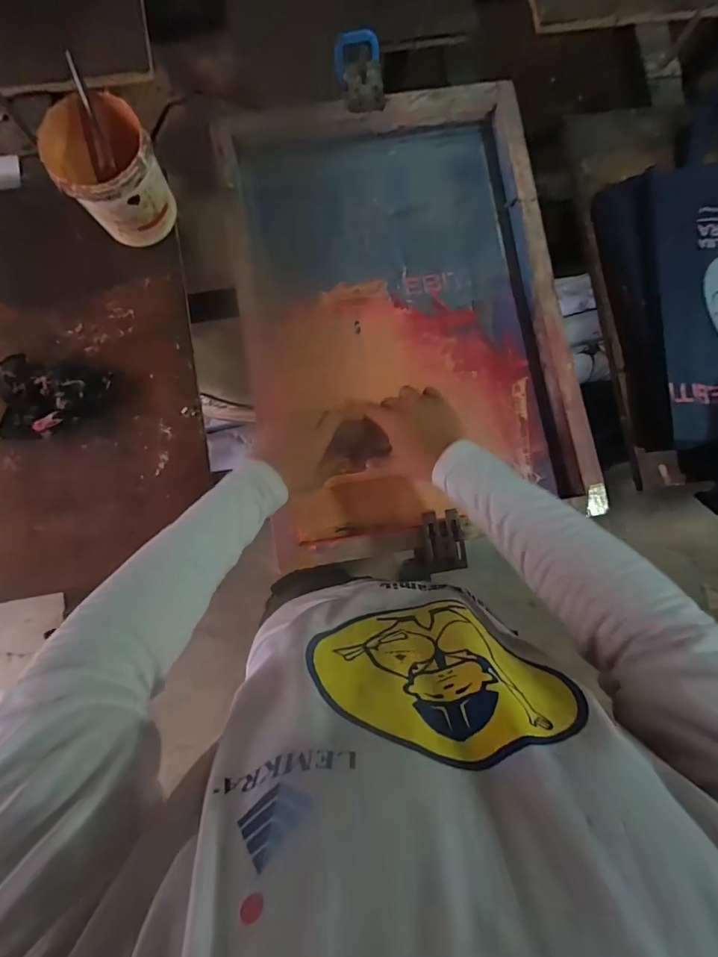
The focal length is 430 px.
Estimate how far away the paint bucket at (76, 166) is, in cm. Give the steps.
Endpoints: (63, 98), (153, 245)
Physical size ≈ 23.5 cm
Size in the image = √((153 − 63)² + (245 − 98)²) = 172 px
Depth = focal length × physical size ÷ size in the image = 430 × 23.5 ÷ 172 = 58.8 cm
